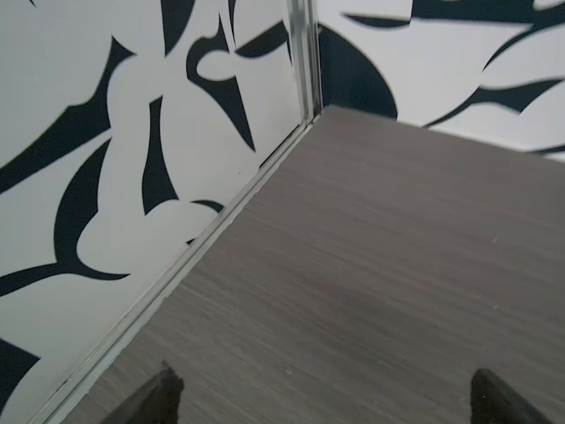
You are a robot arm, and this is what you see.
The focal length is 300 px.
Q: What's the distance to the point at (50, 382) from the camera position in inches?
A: 12.8
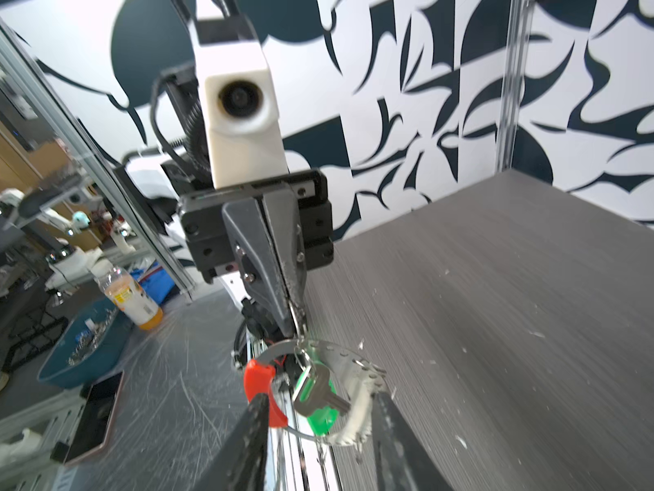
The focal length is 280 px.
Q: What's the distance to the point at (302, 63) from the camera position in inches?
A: 24.1
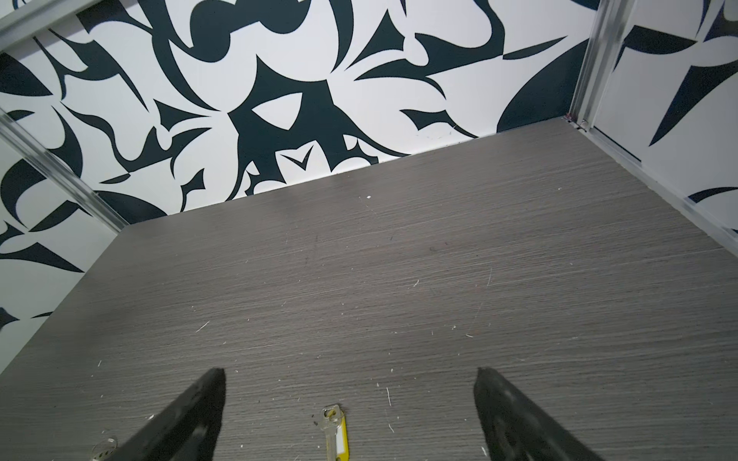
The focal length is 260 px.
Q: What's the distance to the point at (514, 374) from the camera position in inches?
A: 10.2
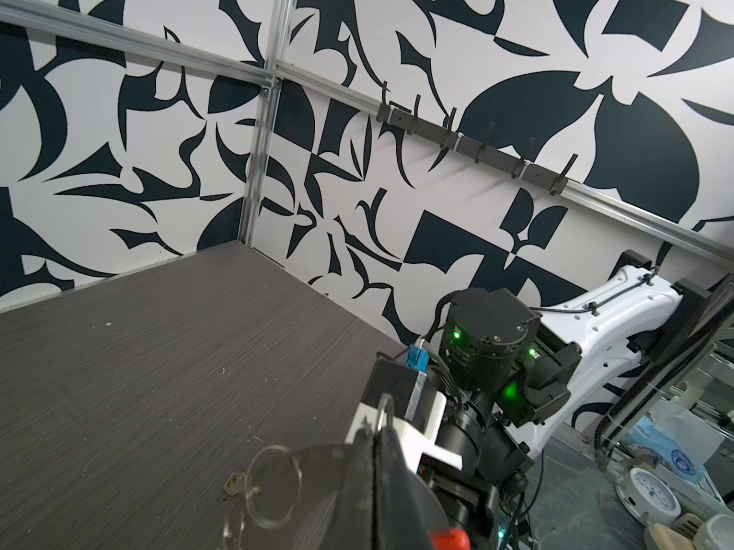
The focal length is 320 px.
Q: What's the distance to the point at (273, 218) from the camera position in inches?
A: 36.8
